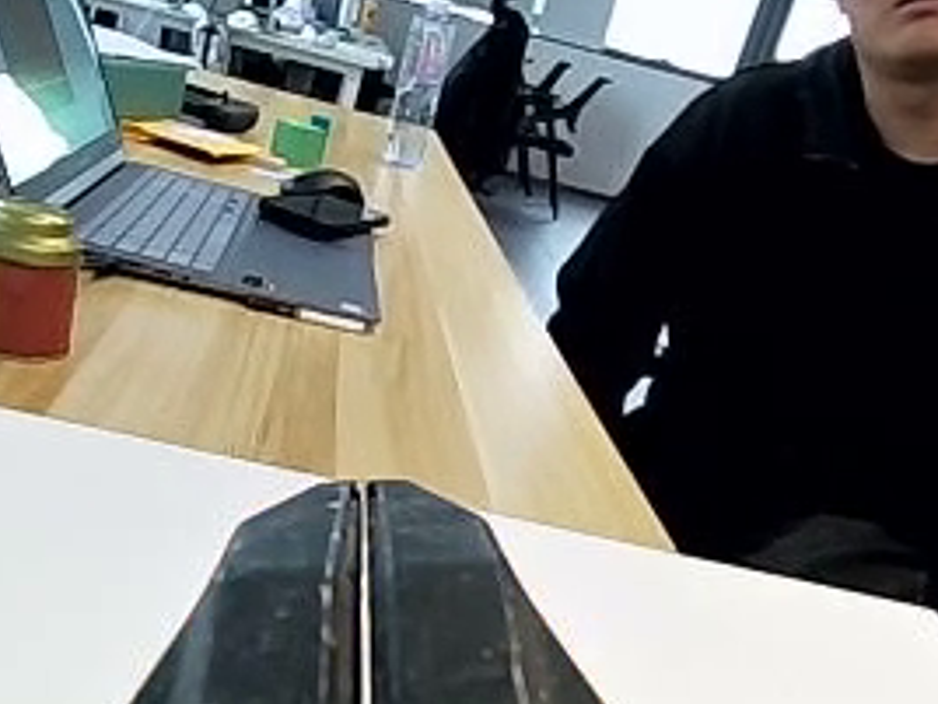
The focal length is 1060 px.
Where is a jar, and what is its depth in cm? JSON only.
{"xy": [26, 243], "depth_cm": 52.4}
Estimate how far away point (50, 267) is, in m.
0.534
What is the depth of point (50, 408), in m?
0.508
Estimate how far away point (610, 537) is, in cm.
54.5
